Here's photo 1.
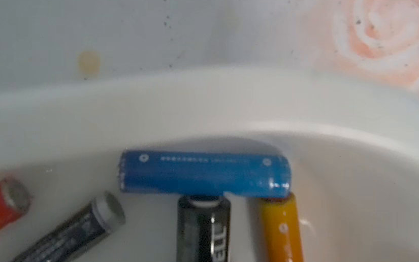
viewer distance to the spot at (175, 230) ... 9.4cm
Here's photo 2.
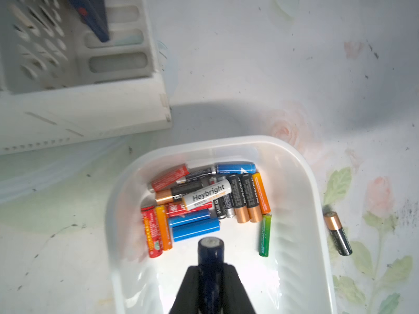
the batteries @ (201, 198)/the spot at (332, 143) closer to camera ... the batteries @ (201, 198)
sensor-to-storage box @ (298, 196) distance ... 15.4cm
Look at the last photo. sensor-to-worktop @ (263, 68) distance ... 20.9cm
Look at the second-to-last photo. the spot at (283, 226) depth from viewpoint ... 9.2cm
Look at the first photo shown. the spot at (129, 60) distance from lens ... 8.5cm
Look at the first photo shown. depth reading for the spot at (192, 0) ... 8.5cm
